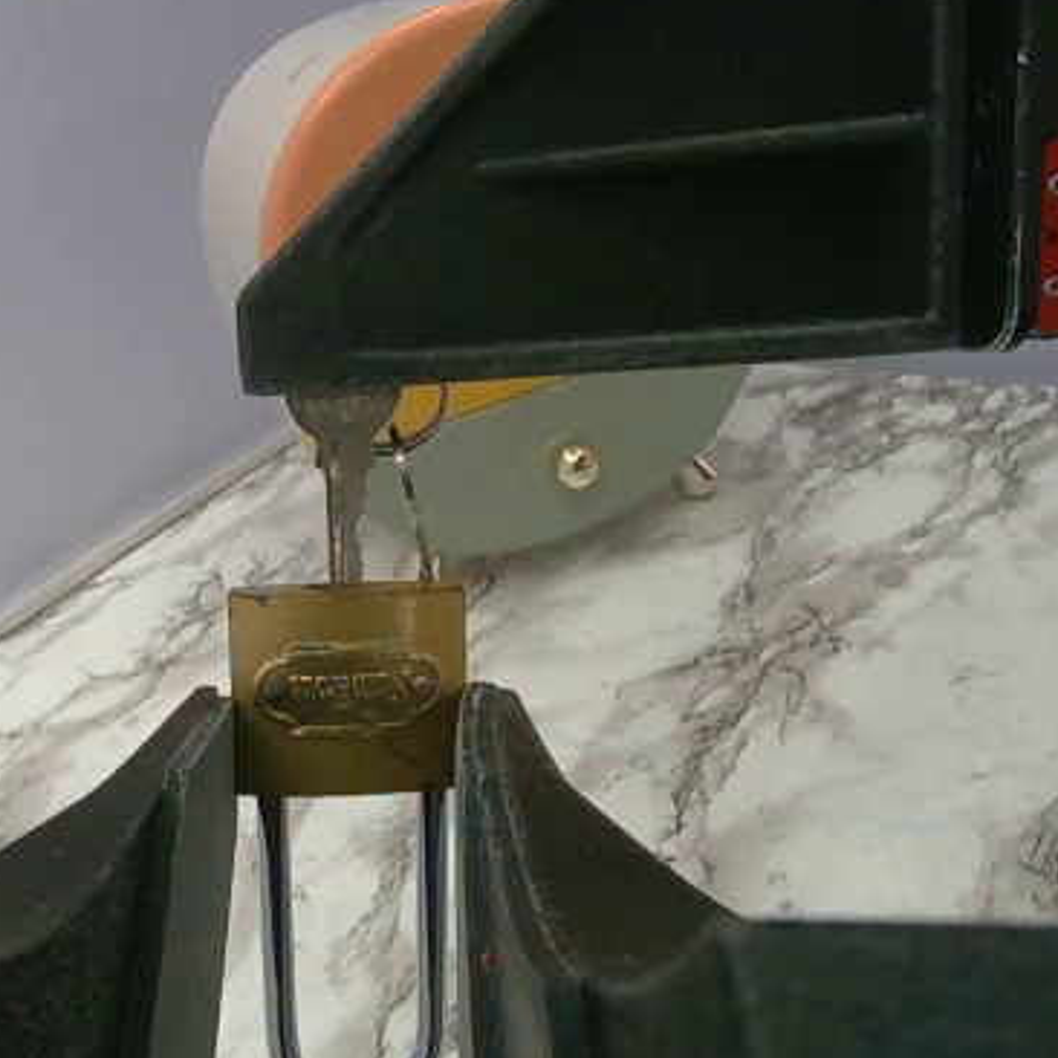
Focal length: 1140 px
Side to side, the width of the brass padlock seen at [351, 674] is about 1.1 inches.
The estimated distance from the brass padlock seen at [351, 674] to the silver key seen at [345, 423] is 1.3 inches.
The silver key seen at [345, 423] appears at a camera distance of 5.7 inches.
